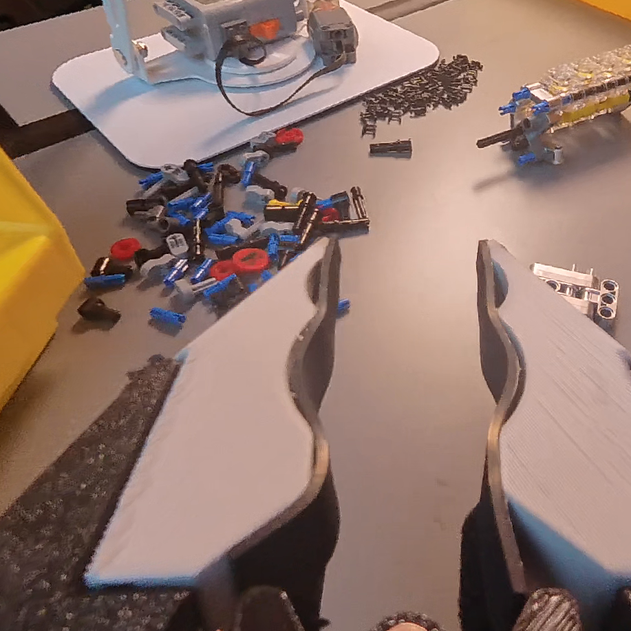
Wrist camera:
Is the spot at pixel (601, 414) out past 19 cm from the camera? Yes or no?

no

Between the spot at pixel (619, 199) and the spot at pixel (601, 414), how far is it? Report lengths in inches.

The spot at pixel (619, 199) lies at a distance from the spot at pixel (601, 414) of about 9.3 in.

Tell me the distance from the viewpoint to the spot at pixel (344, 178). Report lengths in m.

Measured from the camera, the spot at pixel (344, 178) is 0.304 m away.

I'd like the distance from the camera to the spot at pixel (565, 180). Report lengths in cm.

Seen from the camera, the spot at pixel (565, 180) lies at a depth of 28.2 cm.

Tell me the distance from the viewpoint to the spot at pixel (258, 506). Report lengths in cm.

From the lens, the spot at pixel (258, 506) is about 7.3 cm away.

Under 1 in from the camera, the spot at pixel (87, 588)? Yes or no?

no

